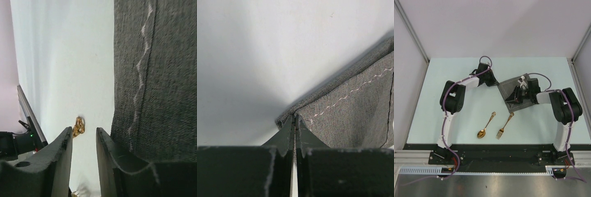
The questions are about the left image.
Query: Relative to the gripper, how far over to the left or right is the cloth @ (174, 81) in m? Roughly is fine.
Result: Right 0.06m.
